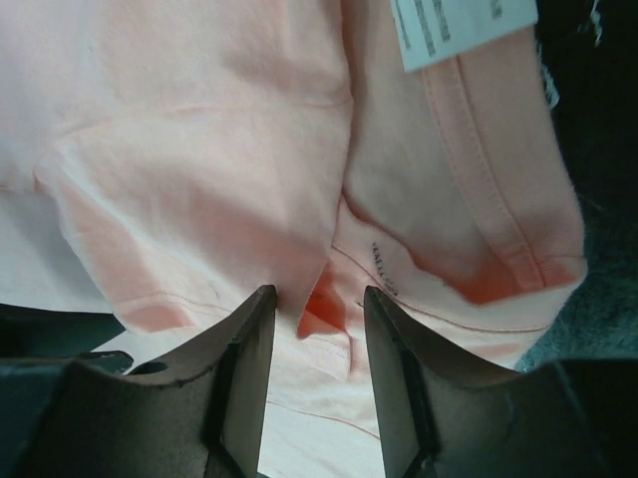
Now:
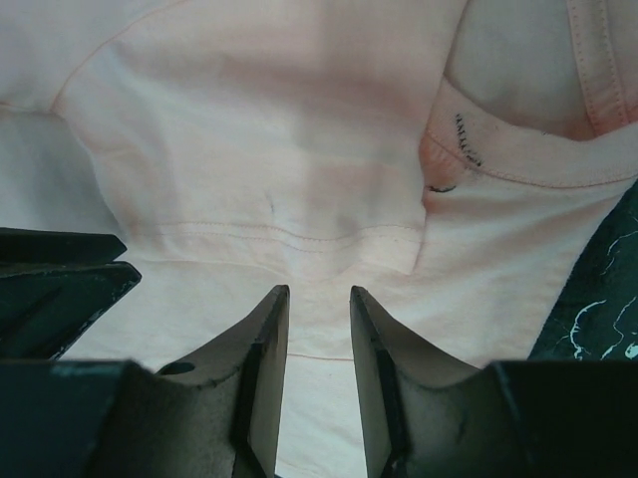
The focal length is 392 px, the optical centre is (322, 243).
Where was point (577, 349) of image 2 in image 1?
hidden
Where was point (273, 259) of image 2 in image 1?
hidden
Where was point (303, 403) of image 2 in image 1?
[288, 436]
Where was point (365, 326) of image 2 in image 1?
on the gripper
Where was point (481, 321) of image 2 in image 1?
hidden
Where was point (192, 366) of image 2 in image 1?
on the gripper
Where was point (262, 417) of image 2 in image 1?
on the gripper
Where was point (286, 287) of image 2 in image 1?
on the gripper
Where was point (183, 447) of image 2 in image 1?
on the gripper
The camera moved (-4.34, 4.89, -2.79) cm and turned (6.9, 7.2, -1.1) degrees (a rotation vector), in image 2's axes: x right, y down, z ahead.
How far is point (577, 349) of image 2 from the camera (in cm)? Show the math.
In image 1: hidden, so can't triangulate
Estimated depth ~ 18.4 cm
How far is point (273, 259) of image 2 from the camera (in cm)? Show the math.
In image 1: hidden, so can't triangulate
Estimated depth ~ 21.3 cm
